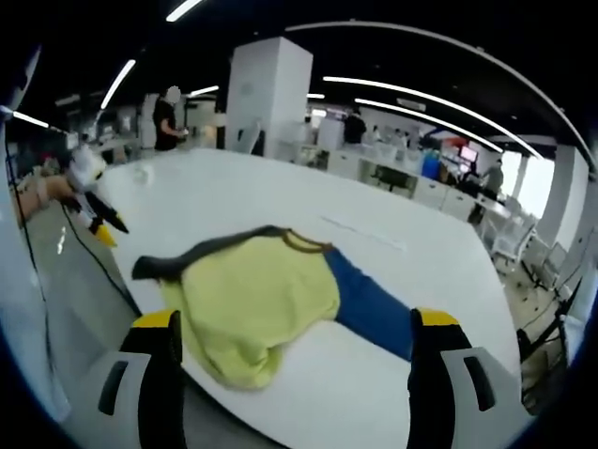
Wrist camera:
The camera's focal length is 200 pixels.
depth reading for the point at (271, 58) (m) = 2.27
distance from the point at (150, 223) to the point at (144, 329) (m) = 0.58
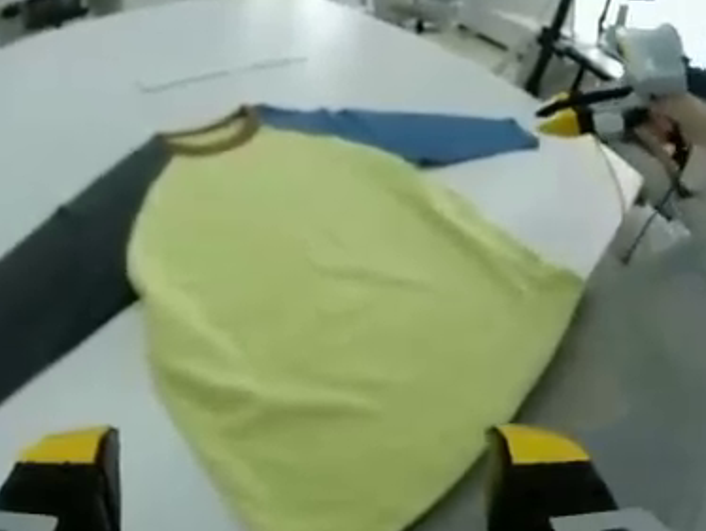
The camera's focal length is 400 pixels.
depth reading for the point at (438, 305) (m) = 0.32
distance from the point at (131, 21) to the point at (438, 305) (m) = 0.95
